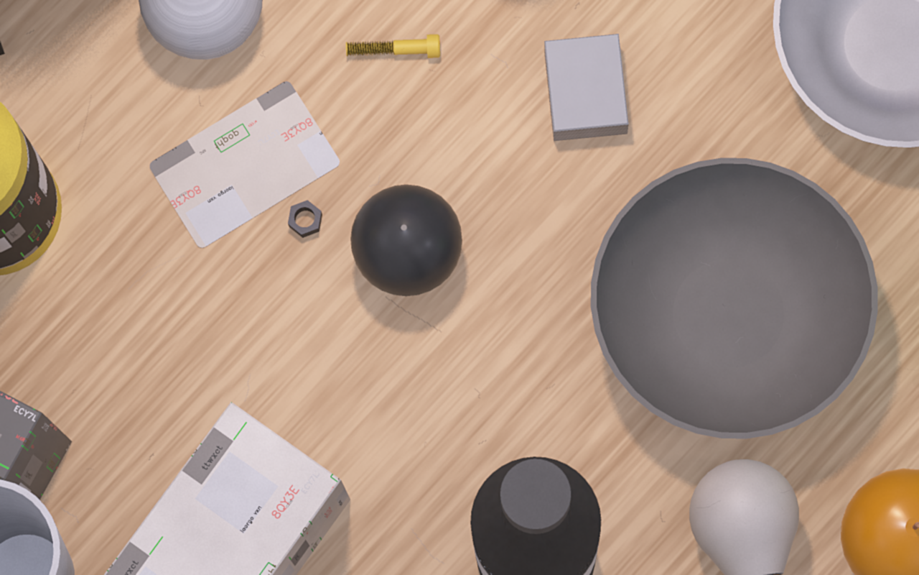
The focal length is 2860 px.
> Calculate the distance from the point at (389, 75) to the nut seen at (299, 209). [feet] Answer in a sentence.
As the crow flies, the point at (389, 75) to the nut seen at (299, 209) is 0.3 feet.
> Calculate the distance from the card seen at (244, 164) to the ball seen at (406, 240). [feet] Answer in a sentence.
As the crow flies, the card seen at (244, 164) to the ball seen at (406, 240) is 0.4 feet.
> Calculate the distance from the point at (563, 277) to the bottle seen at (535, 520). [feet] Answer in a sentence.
As the crow flies, the point at (563, 277) to the bottle seen at (535, 520) is 0.9 feet.
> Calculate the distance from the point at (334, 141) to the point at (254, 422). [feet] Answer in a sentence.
As the crow flies, the point at (334, 141) to the point at (254, 422) is 0.6 feet.
